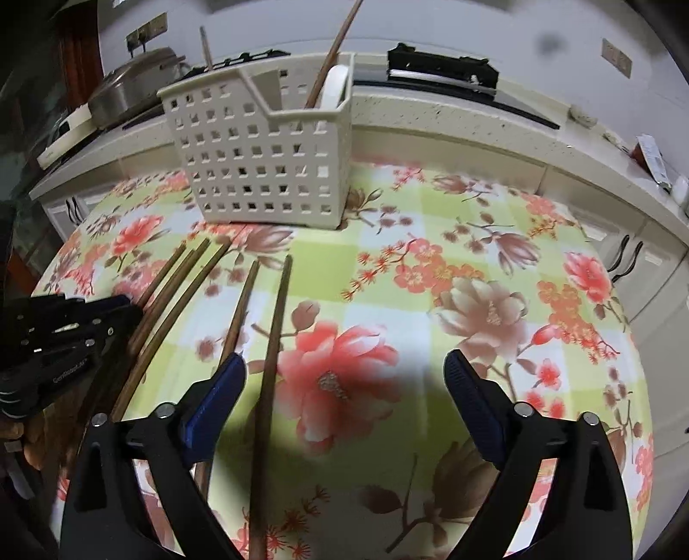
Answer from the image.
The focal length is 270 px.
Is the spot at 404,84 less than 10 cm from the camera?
no
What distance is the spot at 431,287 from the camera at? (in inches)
7.5
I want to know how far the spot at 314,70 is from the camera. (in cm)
17.7
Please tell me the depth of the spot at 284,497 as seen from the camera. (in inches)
4.0
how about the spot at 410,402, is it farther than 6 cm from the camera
yes
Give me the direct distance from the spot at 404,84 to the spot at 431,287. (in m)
0.281
